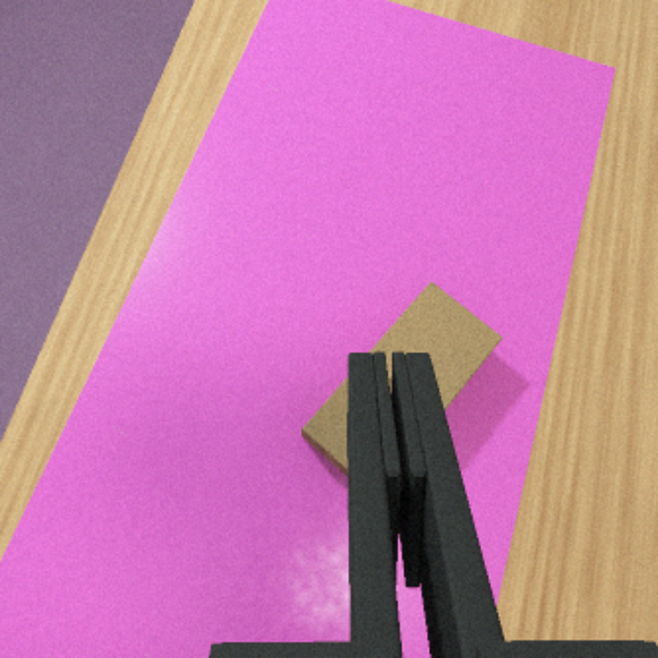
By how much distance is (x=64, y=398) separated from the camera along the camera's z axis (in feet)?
1.35

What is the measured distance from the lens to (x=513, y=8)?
0.51 metres

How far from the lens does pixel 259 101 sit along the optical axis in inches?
18.77

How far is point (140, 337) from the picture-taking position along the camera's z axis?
1.388 ft

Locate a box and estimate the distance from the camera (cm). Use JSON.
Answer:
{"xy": [412, 331], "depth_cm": 39.8}

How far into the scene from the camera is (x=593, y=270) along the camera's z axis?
44.5cm

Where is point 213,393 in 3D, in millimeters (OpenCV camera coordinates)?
(-68, 38, 414)

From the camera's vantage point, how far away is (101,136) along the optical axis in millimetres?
1192

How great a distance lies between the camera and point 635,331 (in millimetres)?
433

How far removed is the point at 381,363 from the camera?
0.10m
